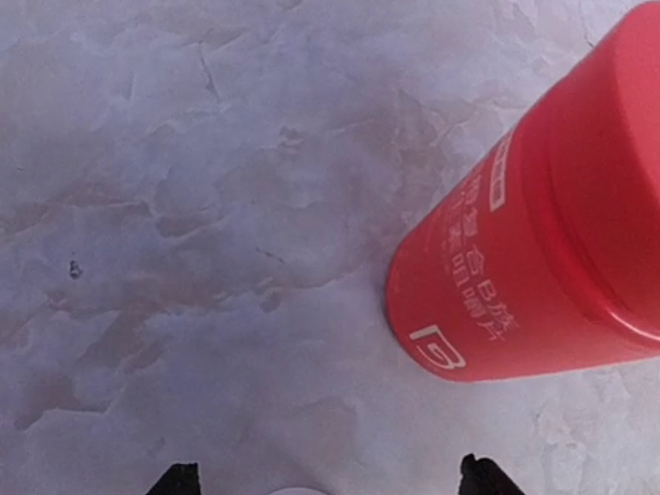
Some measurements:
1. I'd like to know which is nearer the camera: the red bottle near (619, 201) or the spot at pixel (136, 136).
the red bottle near (619, 201)
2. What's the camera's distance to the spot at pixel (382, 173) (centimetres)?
16.5 centimeters
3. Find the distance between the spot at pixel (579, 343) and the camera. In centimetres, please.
8.0 centimeters
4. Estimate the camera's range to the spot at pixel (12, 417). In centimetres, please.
12.4 centimeters
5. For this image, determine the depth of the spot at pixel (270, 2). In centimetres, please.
17.8 centimeters
